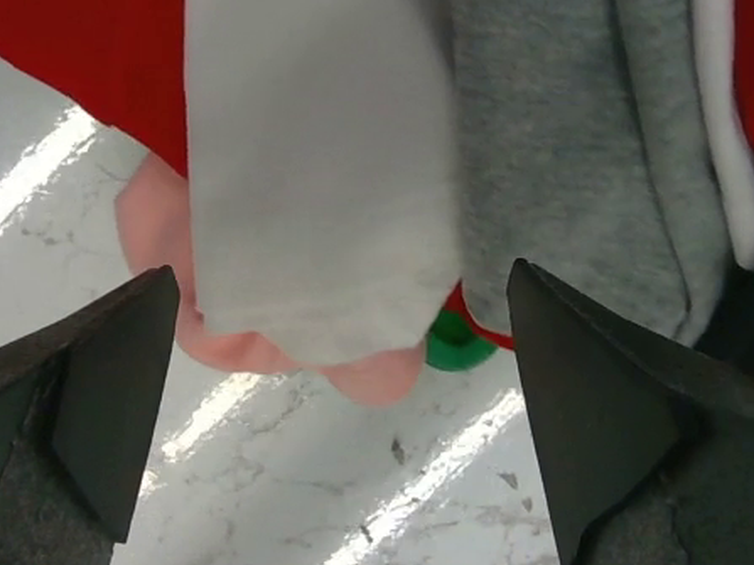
1. Viewing this image upside down (turned, not mirrored), which side of the green scrap at (447, 338) is the pink lobe at (161, 252) on, left or right?
Right
2. In a sideways sweep starting at the far right edge of the camera view, does the gripper line up with the pink lobe at (161, 252) after or before its current spot?
After
3. If this photo were rotated 90 degrees clockwise, would the grey t-shirt at (557, 48) end up nearer the bottom or top?
Bottom
